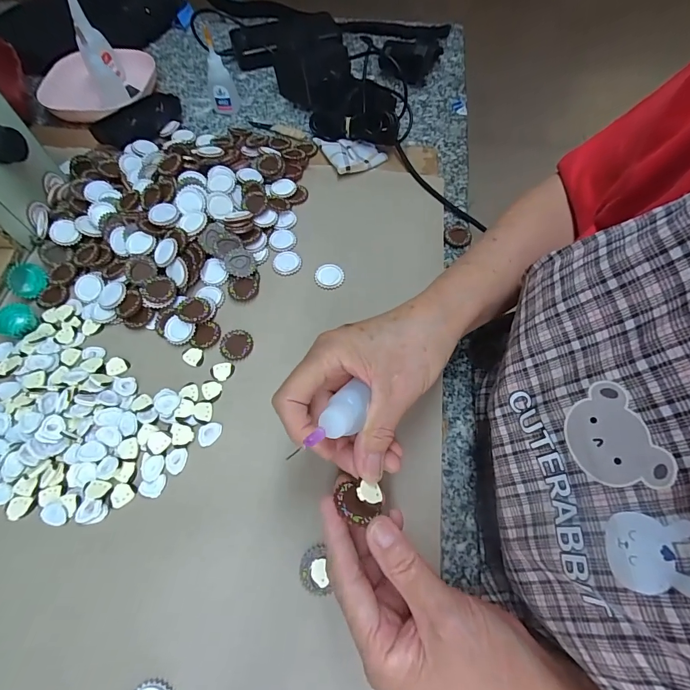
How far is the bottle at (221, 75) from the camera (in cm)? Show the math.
Edge pixels: (204, 26), (231, 114)
Physical size ≈ 11.3 cm
Size in the image = √((231 - 204)² + (114 - 26)²) = 92 px
Focal length ≈ 380 px
Depth = focal length · physical size / size in the image = 380 · 11.3 / 92 = 46.7 cm
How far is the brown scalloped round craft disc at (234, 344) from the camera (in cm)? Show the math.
Edge pixels: (219, 345), (253, 345)
Physical size ≈ 3.1 cm
Size in the image = 253 - 219 = 34 px
Depth = focal length · physical size / size in the image = 380 · 3.1 / 34 = 34.6 cm
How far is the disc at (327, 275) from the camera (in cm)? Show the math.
Edge pixels: (314, 277), (345, 277)
Physical size ≈ 3.0 cm
Size in the image = 345 - 314 = 31 px
Depth = focal length · physical size / size in the image = 380 · 3.0 / 31 = 36.8 cm
